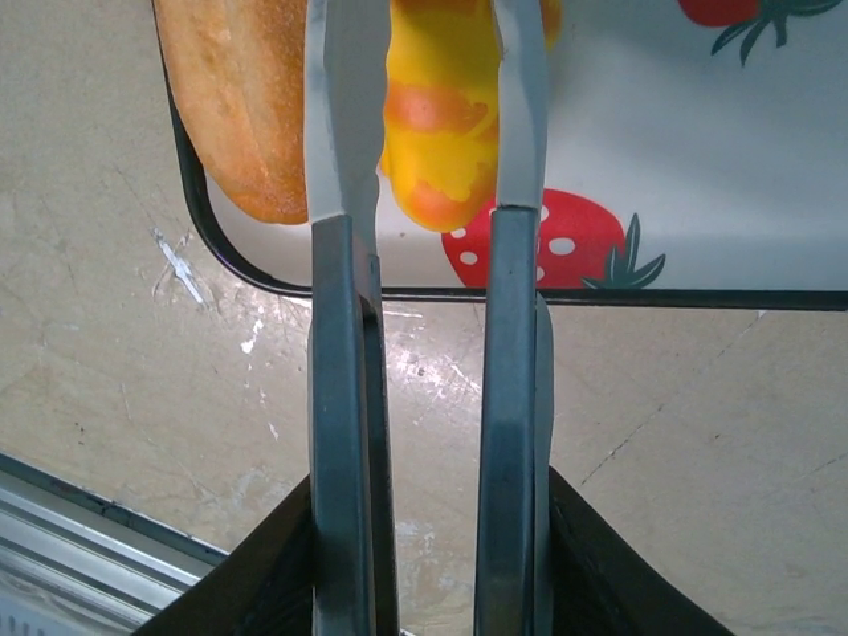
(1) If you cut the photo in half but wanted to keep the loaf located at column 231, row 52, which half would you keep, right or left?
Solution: left
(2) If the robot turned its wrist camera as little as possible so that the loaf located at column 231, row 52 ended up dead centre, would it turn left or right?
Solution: left
